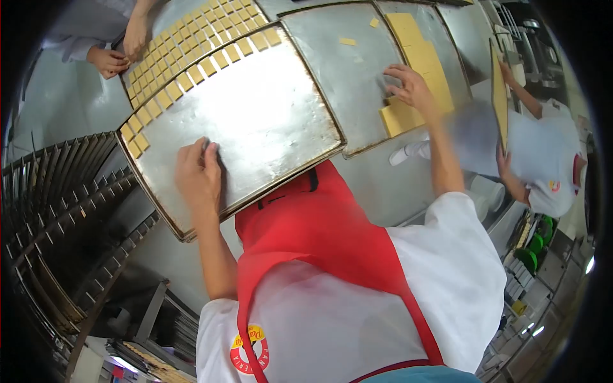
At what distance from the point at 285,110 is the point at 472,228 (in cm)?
40.0

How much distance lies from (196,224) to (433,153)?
517 millimetres

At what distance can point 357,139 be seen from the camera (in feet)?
1.641

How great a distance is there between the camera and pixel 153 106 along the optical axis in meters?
0.290

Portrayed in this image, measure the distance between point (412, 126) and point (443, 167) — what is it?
0.645 feet

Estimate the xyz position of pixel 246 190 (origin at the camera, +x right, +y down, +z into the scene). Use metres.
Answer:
(-0.112, -0.016, 0.402)

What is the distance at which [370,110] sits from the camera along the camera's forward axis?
0.479 m

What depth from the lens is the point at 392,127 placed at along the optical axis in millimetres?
484

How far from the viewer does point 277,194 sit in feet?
1.598

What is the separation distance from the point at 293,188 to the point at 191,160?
0.934 ft

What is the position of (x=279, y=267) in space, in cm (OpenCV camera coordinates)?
(-2.8, 9.5, 25.8)

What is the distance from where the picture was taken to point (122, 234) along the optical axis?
3.815 feet

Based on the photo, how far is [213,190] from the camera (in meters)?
0.308

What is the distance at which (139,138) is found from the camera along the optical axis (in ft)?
1.003

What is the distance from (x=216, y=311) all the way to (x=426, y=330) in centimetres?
30.4

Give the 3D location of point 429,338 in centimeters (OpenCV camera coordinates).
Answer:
(12.8, 13.9, 12.4)

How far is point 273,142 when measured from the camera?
38.8cm
